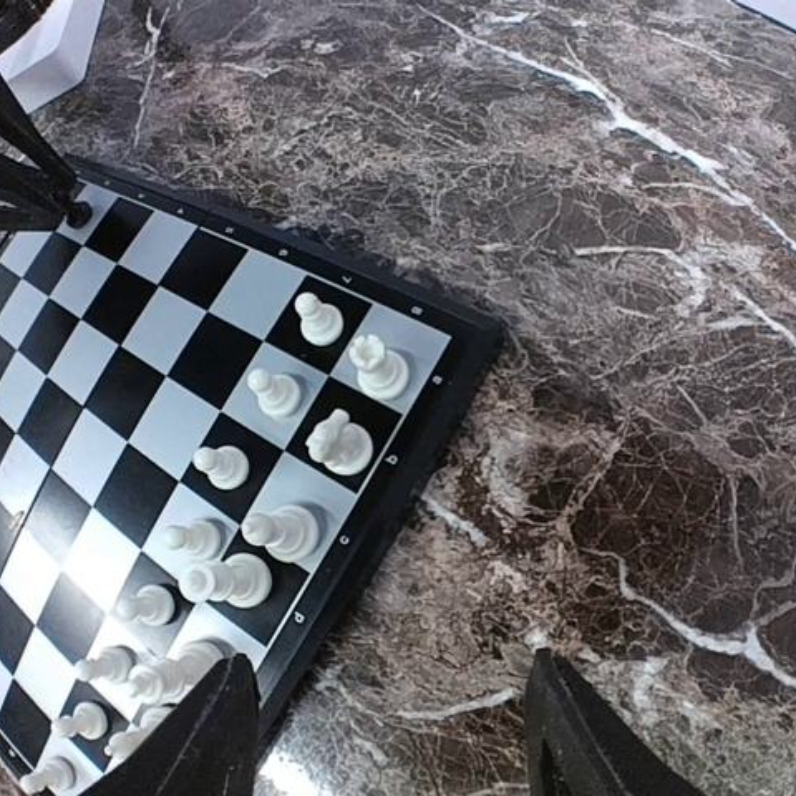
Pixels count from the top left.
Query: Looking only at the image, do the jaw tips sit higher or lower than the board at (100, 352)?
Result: Lower.
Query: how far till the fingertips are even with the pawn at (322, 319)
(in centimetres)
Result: ~13 cm.
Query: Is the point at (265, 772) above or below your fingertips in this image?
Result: Below.
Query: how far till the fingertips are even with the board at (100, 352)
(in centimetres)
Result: ~16 cm.
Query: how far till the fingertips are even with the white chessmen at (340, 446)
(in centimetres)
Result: ~9 cm.
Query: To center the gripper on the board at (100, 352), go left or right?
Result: Left.
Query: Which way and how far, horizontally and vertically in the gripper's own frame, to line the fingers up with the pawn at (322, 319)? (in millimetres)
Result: 25 mm left, 26 mm up.
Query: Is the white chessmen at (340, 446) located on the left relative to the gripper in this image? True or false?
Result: True.
